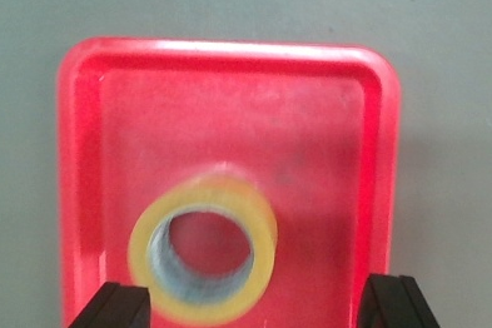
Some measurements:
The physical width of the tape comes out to 114 mm.
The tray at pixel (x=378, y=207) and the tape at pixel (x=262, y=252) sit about 98 mm from each other.
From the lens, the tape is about 376 mm away.
